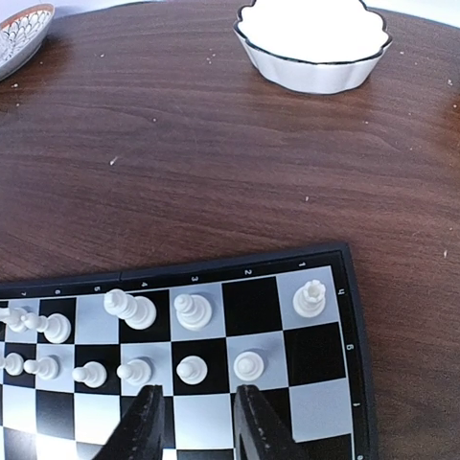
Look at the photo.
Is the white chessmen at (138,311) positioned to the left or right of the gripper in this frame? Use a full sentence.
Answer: Aligning the TCP with the white chessmen at (138,311) requires a shift to the left.
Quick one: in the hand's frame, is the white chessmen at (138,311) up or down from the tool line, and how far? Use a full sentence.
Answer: In the end effector's frame, the vertical correction needed to align with the white chessmen at (138,311) is 26 mm down.
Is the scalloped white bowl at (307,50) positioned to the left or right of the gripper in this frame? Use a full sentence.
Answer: Aligning the TCP with the scalloped white bowl at (307,50) requires a shift to the right.
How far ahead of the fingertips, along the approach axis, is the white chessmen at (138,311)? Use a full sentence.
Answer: Counting only the direction the gripper points, the white chessmen at (138,311) is ahead of the jaw tips by 79 mm.
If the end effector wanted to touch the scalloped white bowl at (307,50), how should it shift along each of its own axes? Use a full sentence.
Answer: The fingertips will meet the scalloped white bowl at (307,50) after a gripper-frame move of 108 mm right, 136 mm up and 255 mm forward.
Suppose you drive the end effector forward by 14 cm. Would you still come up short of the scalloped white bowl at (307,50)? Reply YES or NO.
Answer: YES
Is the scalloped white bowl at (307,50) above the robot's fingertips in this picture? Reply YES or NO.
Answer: YES.
